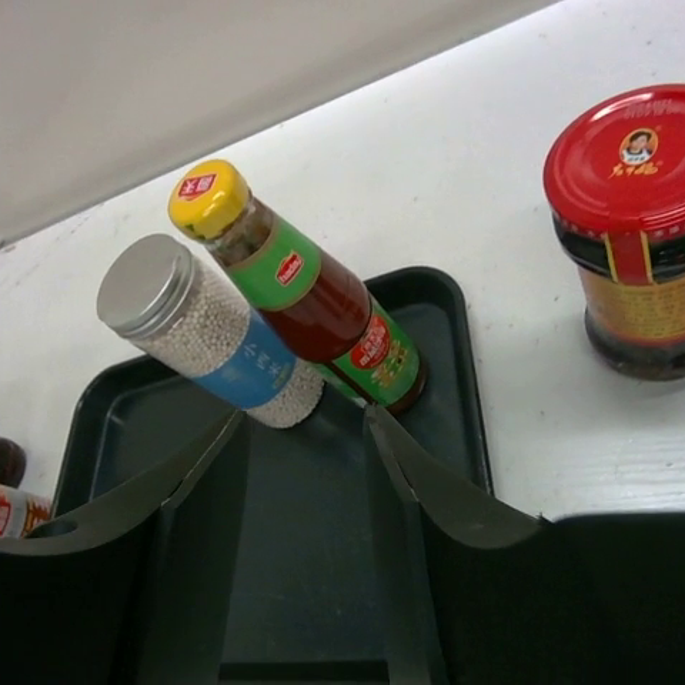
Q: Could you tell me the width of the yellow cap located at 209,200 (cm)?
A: approximately 3 cm
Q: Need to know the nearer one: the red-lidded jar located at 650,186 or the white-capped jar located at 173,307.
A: the red-lidded jar
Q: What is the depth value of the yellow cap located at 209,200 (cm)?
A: approximately 22 cm
